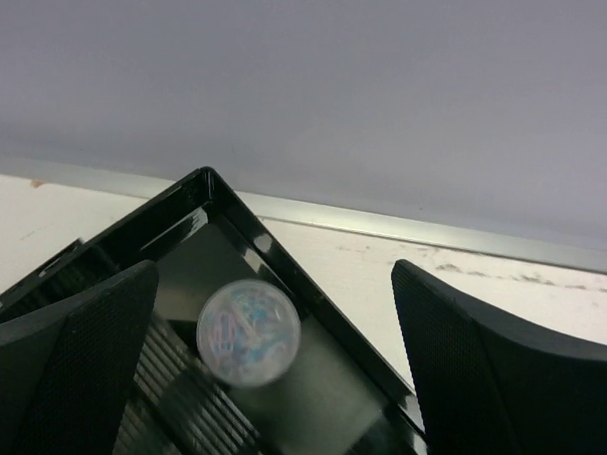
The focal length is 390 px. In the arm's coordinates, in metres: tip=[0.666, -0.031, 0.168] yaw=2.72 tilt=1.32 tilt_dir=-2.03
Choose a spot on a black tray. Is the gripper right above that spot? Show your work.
Black tray: pixel (342, 406)
Where the gripper would land: (254, 336)
Offset right in the picture ≈ 0.062 m
Offset up in the picture ≈ -0.036 m
Picture right, in the arm's axes = (cos(yaw), sin(yaw)) = (cos(2.72), sin(2.72)) = (-0.912, 0.409)
Picture up, in the arm's axes = (-sin(yaw), cos(yaw)) = (-0.409, -0.912)
Move = offset right * picture right + offset up * picture up = 0.062 * (-0.912, 0.409) + (-0.036) * (-0.409, -0.912) = (-0.042, 0.058) m
Target = tip + move = (0.666, -0.031) + (-0.042, 0.058) = (0.624, 0.027) m
Length of the move = sqrt((-0.042)^2 + 0.058^2) = 0.072 m
Lined up (within 0.02 m)? 0.072 >= 0.02, so no
